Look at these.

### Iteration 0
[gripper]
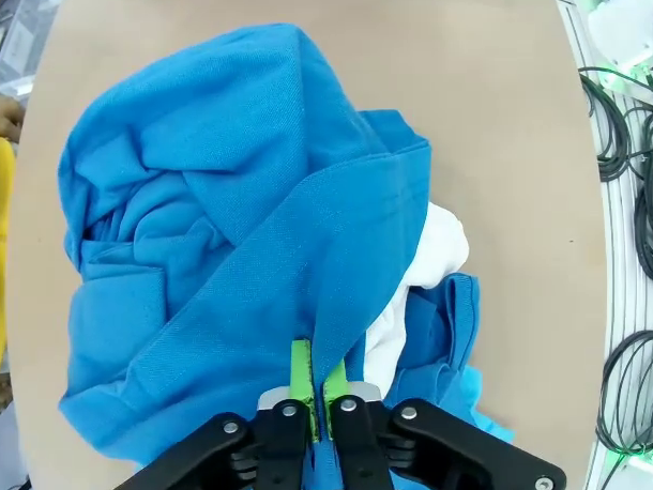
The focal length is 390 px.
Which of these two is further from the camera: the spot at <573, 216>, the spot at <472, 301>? the spot at <573, 216>
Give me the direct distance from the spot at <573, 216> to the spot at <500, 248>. 9.4 centimeters
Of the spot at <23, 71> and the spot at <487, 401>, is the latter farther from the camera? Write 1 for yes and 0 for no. 0

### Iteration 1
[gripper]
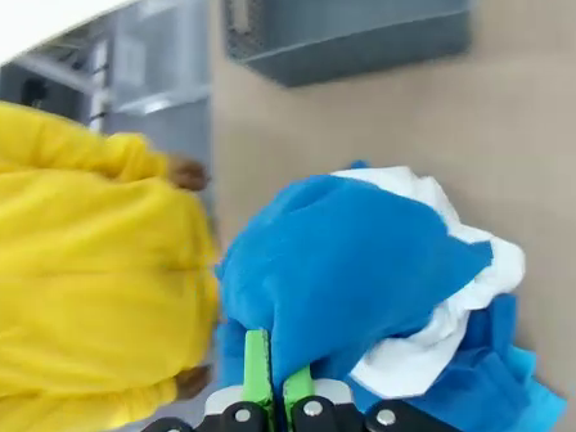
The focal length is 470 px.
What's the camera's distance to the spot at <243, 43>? 58.5 centimeters
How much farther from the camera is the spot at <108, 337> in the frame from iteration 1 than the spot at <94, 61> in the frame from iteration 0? 33.6 centimeters
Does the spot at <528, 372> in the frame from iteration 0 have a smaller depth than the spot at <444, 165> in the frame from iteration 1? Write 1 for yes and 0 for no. 1

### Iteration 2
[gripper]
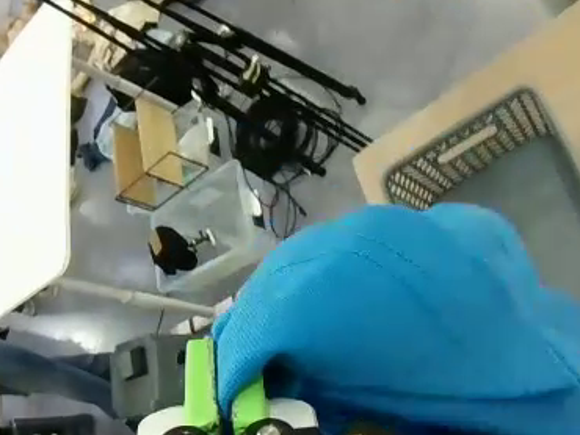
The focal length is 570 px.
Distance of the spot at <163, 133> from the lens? 232.5 centimeters
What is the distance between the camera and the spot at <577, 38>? 68.2 centimeters
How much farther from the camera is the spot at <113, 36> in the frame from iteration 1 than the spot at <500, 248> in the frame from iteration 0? 169.6 centimeters
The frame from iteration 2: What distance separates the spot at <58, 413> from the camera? 280.6 centimeters
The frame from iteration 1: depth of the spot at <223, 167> 68.9 centimeters
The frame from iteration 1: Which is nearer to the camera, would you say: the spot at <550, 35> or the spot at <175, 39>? the spot at <550, 35>
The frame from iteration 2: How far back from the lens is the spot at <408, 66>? 191.5 centimeters
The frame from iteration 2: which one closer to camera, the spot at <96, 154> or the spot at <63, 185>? the spot at <63, 185>
